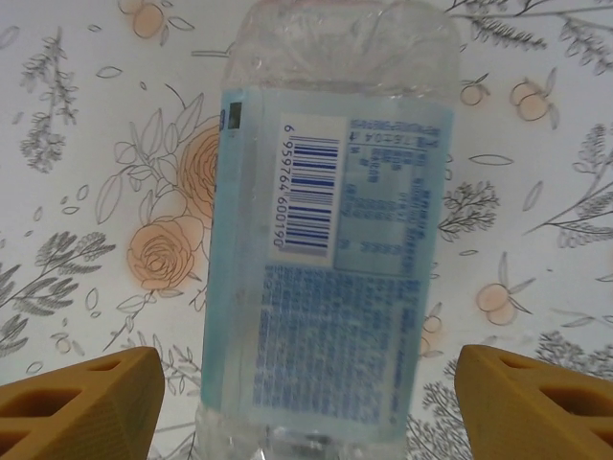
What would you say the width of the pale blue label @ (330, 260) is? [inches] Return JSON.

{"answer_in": 1.9}

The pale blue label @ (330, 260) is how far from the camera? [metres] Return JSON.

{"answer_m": 0.084}

